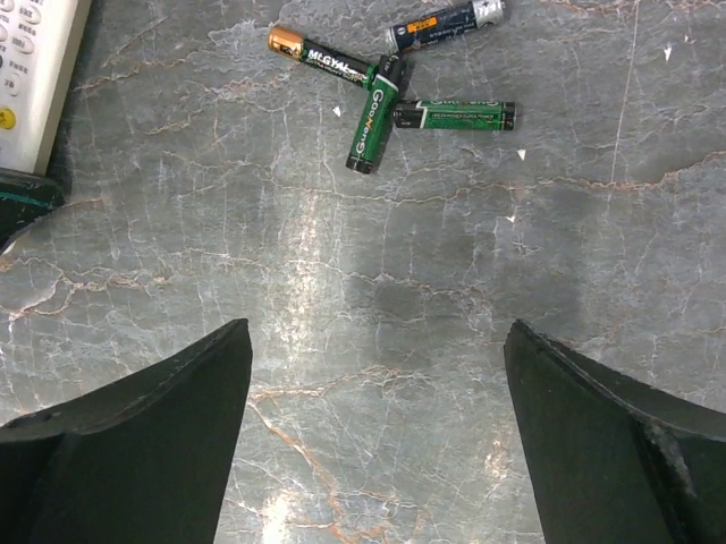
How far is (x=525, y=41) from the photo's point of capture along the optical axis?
17.2 cm

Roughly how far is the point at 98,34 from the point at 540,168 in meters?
0.190

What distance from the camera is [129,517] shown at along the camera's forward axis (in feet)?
0.258

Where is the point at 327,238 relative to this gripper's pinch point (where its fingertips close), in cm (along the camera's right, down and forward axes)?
(-1.9, -3.1, 5.2)

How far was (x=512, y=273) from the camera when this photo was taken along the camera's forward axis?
186 mm

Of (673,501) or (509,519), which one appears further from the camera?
(509,519)

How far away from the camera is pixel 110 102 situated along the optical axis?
0.214 meters

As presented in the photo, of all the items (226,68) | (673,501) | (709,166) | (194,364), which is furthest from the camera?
(226,68)

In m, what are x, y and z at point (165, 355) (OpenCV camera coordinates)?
(-0.090, 0.038, 0.228)

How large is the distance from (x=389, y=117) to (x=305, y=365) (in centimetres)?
10.8

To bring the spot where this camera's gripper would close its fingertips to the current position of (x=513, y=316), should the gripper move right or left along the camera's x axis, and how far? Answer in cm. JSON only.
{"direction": "right", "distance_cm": 5.4}

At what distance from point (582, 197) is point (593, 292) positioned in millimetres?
36

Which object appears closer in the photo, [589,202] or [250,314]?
[589,202]

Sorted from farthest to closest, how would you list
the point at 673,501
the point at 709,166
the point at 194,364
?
the point at 709,166, the point at 194,364, the point at 673,501

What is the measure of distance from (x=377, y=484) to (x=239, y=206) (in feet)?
0.438

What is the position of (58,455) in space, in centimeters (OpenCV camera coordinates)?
(-3.8, 2.3, 6.2)

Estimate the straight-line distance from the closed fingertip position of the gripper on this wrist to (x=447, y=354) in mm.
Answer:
58

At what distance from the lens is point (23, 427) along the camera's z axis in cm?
7.2

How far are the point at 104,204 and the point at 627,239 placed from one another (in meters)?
0.218

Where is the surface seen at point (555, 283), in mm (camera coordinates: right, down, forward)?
(73, 5, 183)

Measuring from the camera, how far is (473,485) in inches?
8.00

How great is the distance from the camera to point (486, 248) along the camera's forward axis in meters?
0.187

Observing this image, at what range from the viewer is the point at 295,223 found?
0.203m

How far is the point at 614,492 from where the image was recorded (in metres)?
0.077

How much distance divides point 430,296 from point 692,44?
0.414 feet

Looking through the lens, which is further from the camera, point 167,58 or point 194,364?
point 167,58

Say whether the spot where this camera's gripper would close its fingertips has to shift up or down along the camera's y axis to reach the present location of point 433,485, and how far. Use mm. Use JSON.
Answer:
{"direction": "down", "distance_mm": 74}
